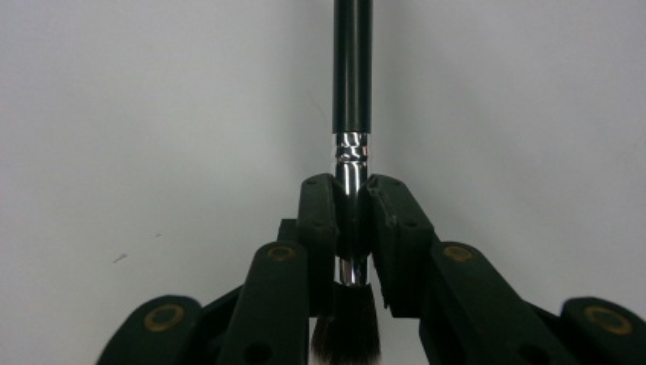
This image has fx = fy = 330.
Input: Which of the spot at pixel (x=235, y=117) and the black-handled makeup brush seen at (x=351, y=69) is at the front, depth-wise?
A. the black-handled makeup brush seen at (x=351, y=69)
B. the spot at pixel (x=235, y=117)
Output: A. the black-handled makeup brush seen at (x=351, y=69)
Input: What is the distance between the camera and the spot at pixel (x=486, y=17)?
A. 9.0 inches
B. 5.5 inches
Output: B. 5.5 inches
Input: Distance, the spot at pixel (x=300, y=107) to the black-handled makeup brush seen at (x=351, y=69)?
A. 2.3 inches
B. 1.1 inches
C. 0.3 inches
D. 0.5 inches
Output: A. 2.3 inches
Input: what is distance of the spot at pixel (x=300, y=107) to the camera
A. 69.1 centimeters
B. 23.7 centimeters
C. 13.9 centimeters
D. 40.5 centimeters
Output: C. 13.9 centimeters
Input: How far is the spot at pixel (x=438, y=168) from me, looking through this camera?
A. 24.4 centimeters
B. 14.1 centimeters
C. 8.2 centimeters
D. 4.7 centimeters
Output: B. 14.1 centimeters
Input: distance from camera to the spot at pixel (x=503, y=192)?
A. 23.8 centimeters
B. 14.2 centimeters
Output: B. 14.2 centimeters
